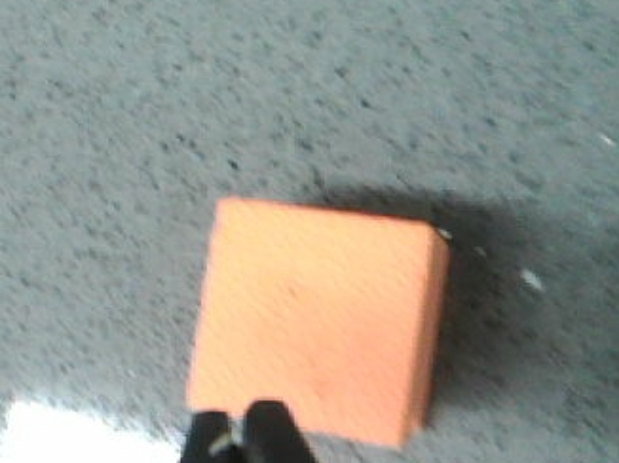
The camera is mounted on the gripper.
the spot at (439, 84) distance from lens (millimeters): 311
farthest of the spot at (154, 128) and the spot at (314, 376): spot at (154, 128)
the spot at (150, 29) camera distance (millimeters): 335
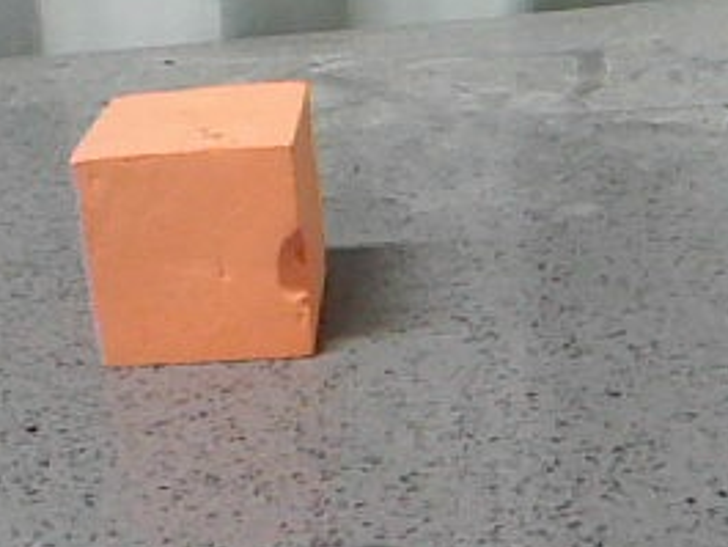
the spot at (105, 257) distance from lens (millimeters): 363
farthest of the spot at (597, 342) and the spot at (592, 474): spot at (597, 342)
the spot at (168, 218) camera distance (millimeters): 358
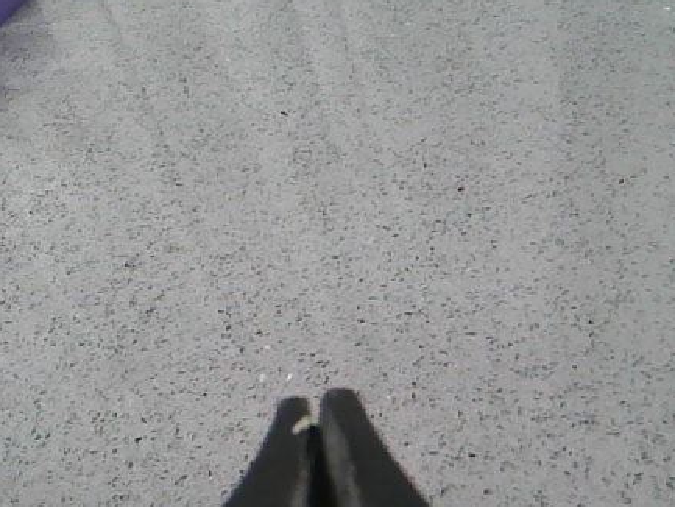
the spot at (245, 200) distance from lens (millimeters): 402
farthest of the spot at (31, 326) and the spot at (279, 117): spot at (279, 117)
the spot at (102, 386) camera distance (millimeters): 331
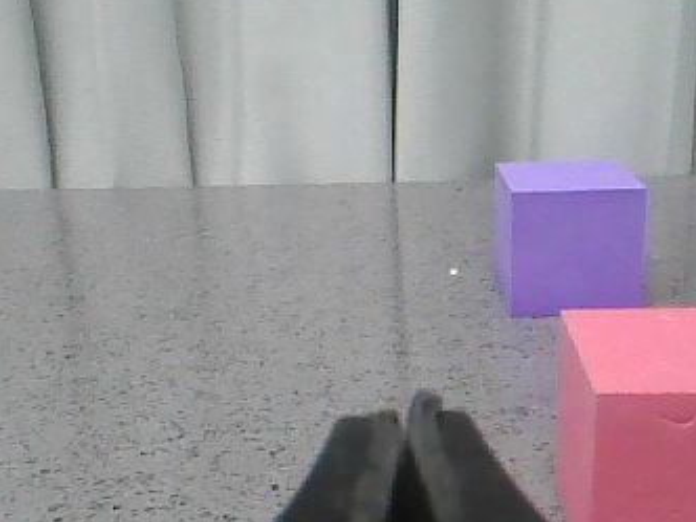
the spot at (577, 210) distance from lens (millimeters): 453
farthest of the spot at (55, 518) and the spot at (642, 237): spot at (642, 237)
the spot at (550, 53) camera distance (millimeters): 706
